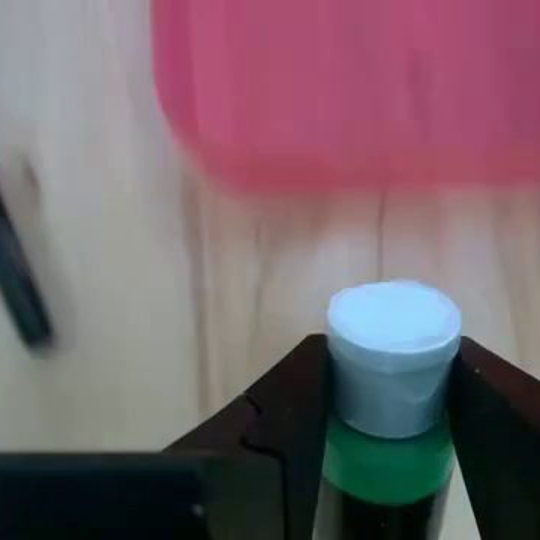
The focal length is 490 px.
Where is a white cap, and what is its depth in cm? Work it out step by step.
Location: (393, 317)
Edges: (393, 281), (393, 437)
Apparent size = 437 − 281 = 156 px
Actual size ≈ 3.1 cm
Depth = focal length × actual size ÷ apparent size = 490 × 3.1 ÷ 156 = 9.7 cm
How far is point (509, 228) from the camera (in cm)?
21.9
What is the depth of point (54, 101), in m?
0.18
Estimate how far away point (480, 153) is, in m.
0.22
